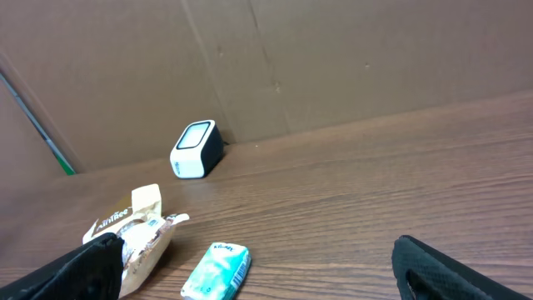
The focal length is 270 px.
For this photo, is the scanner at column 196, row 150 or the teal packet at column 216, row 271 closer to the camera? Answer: The teal packet.
